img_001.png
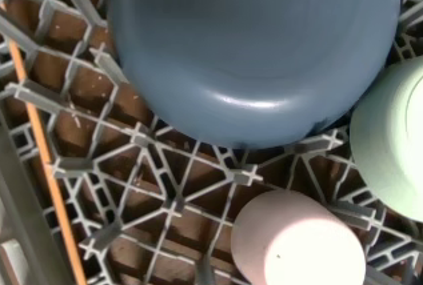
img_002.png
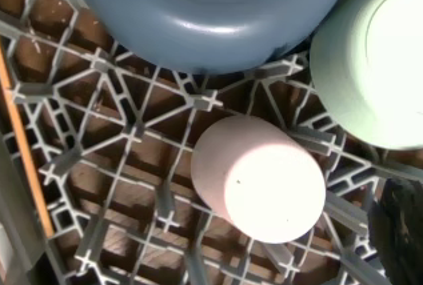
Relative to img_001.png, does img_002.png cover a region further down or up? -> Down
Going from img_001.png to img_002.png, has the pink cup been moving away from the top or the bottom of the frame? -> The bottom
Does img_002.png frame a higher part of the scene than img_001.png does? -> No
